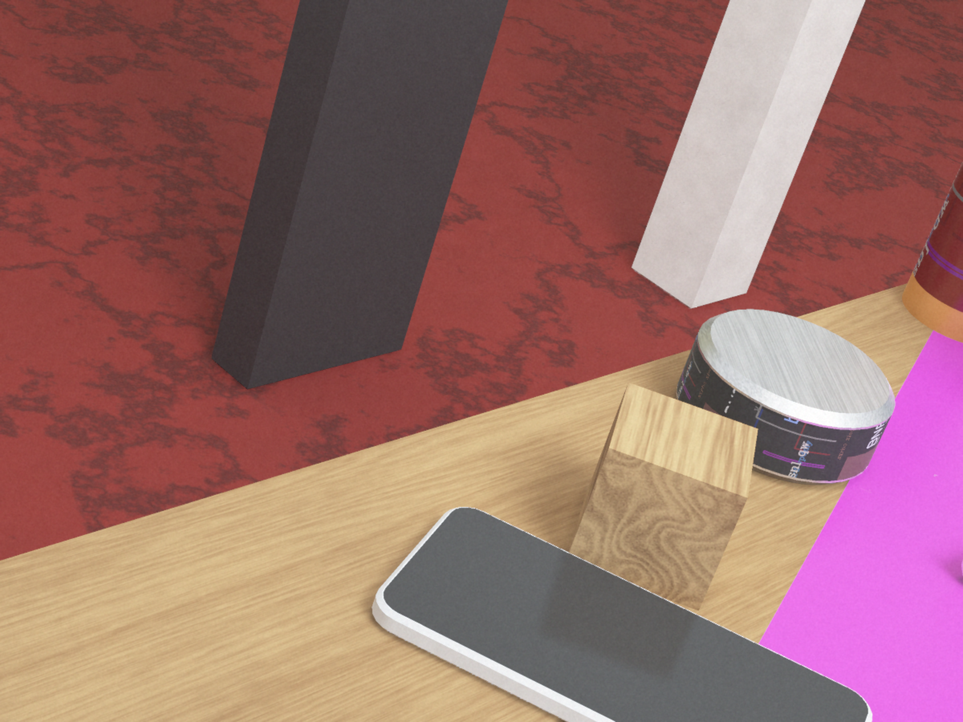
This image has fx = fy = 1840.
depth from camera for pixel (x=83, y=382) 1.92 m
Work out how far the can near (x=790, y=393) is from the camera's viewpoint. 0.72 m
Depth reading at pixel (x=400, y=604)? 0.58 m
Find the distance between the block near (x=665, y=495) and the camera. 0.62 m
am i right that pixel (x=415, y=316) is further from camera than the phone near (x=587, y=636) yes
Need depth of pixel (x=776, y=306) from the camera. 2.57 m
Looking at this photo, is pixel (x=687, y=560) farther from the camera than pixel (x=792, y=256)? no
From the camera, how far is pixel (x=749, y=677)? 0.60 m
